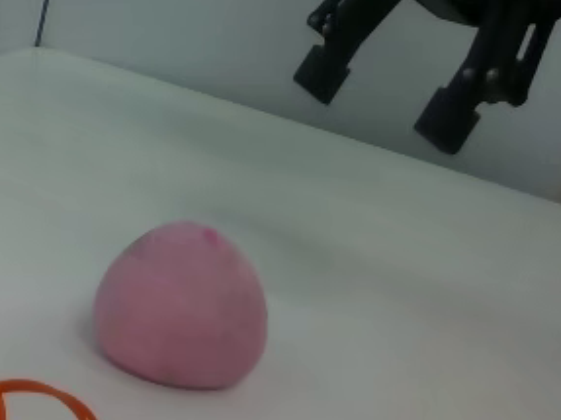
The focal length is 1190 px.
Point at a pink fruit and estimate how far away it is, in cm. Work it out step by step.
Position in the image: (182, 301)
Edges: (94, 305), (264, 305)
Size in pixels = 264 - 94 = 170 px
Real size: about 6.3 cm
Distance = focal length * real size / size in pixels = 1190 * 6.3 / 170 = 44.1 cm
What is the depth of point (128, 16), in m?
0.891
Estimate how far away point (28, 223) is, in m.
0.554
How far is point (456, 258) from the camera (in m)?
0.629
